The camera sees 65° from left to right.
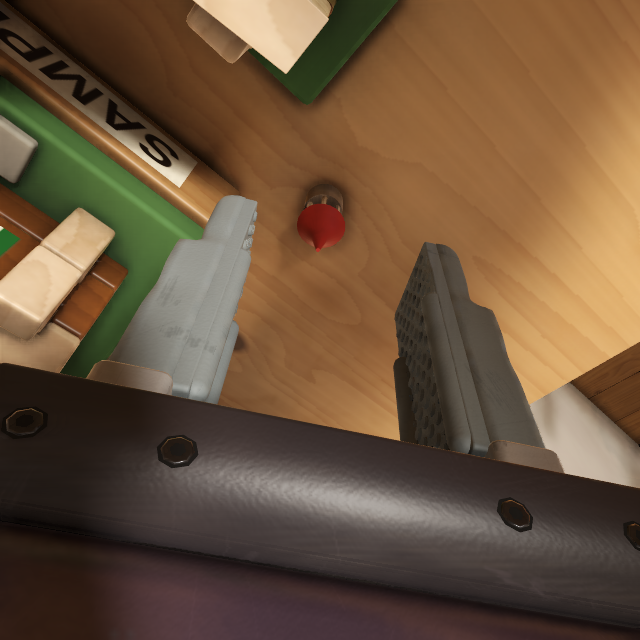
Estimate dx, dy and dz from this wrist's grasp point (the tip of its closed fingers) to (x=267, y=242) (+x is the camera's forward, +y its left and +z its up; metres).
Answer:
(0.163, 0.036, 0.031)

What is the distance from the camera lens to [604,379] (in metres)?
1.414

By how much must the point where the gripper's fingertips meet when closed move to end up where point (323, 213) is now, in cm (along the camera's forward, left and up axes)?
(10.9, 0.1, 3.7)

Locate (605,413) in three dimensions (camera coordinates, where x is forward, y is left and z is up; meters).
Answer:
(1.492, -0.843, -0.276)

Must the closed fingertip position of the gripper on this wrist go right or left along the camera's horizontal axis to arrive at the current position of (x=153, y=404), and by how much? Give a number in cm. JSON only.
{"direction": "left", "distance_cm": 2.5}

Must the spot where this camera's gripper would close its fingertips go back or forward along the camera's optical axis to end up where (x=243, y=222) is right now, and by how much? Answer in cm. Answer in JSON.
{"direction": "back", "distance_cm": 2.3}

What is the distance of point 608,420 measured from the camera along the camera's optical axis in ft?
4.851

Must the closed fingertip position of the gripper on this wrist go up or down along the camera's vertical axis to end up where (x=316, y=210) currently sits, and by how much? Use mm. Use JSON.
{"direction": "up", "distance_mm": 39}

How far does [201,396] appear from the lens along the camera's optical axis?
0.084 metres

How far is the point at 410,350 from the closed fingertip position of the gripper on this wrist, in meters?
0.037

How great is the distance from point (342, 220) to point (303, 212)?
2.1 cm

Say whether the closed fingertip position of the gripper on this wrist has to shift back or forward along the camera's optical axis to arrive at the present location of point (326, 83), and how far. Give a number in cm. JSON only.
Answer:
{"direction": "forward", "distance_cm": 9.0}

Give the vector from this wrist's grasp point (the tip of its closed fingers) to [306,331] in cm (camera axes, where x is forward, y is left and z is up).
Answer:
(20.3, 1.3, -2.6)

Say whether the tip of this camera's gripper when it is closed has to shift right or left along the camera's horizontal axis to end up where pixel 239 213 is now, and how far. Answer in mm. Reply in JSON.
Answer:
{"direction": "left", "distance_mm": 24}

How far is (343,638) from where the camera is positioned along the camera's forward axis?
4.8cm

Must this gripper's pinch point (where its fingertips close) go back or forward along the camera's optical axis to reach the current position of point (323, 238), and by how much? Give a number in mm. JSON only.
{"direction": "forward", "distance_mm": 103}

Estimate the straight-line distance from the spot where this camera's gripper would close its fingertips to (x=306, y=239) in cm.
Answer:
12.0

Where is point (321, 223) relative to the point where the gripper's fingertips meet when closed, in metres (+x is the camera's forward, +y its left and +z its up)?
(0.107, 0.003, 0.032)

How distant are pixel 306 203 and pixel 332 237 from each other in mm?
32

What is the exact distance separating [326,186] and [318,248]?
0.055 metres
